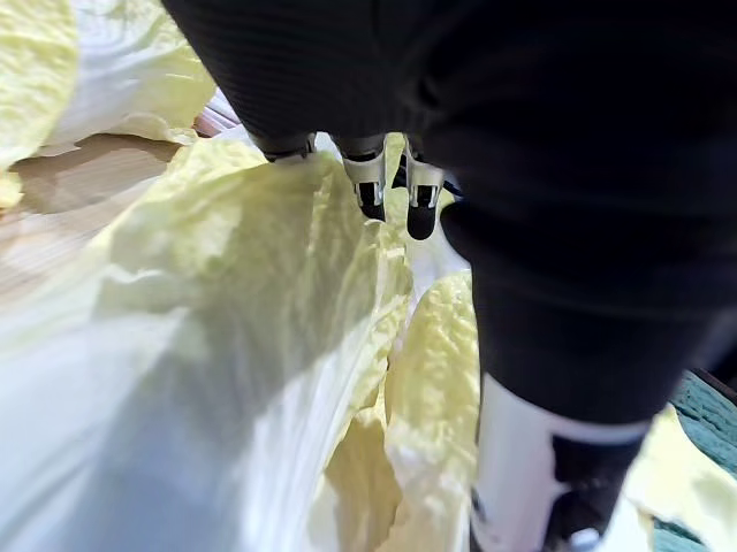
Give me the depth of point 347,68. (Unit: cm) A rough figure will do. Around 6 cm.
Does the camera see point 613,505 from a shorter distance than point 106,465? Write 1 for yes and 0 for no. 1
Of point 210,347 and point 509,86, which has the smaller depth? Point 509,86 is closer.
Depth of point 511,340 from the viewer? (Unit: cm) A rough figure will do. It's 6 cm away.
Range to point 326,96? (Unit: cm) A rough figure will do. Its depth is about 7 cm.
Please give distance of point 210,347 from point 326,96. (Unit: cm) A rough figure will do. I get 11 cm.
